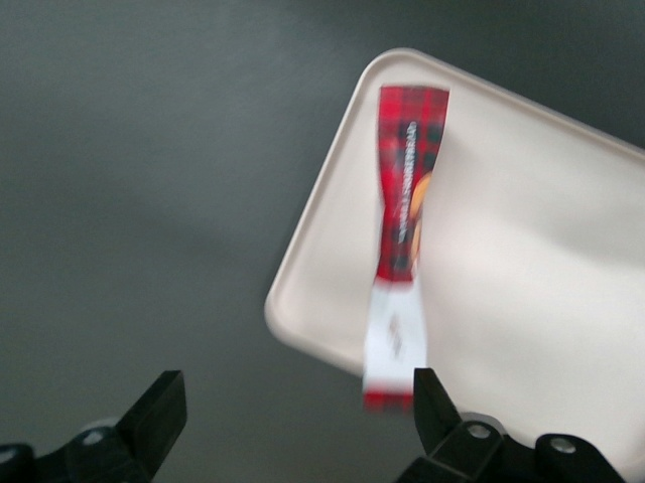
the box at (524,272) z distance from camera - 34 centimetres
distance from camera to the spot at (267,138) - 34 centimetres
more remote of the spot at (354,107) and the spot at (379,451) - The spot at (379,451)
closer to camera (the spot at (167,440) vs the spot at (187,387)) - The spot at (167,440)
depth of the spot at (309,302) - 36 centimetres
depth to the spot at (114,325) - 39 centimetres
